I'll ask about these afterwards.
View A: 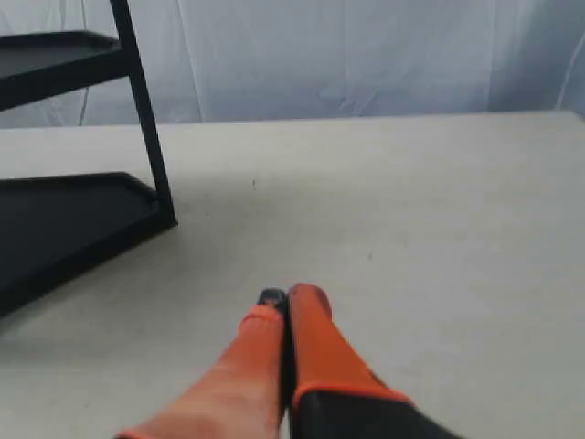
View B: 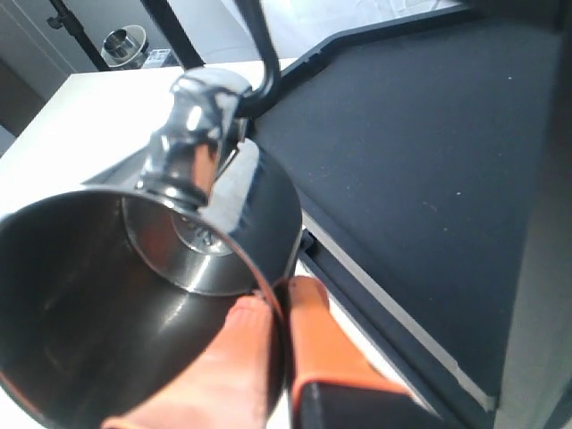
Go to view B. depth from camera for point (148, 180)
About 0.095 m
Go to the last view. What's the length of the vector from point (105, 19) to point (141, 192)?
About 1.212 m
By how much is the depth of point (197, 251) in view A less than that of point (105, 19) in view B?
0.714 m
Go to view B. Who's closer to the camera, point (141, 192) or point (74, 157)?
Point (141, 192)
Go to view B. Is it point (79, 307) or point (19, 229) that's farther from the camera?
Point (79, 307)
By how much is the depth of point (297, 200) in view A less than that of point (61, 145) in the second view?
0.179 m
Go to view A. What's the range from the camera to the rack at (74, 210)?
About 0.463 m
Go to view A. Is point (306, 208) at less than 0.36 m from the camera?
No
